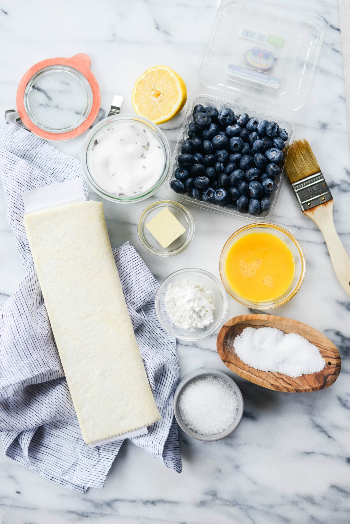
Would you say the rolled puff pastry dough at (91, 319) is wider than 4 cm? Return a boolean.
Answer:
True
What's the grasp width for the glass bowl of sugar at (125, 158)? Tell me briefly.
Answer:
Measured across, the glass bowl of sugar at (125, 158) comes to 9.0 cm.
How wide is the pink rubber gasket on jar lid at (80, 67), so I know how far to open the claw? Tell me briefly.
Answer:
The pink rubber gasket on jar lid at (80, 67) is approximately 8.9 cm in width.
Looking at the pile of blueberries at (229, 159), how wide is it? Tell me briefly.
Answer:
To grasp the pile of blueberries at (229, 159), the gripper must open about 10.2 cm.
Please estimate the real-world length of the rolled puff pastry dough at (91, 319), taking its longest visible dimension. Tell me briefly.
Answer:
The longest measurement of the rolled puff pastry dough at (91, 319) is around 23.8 cm.
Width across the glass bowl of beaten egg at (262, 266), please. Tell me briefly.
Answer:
The glass bowl of beaten egg at (262, 266) is approximately 9.0 cm in width.
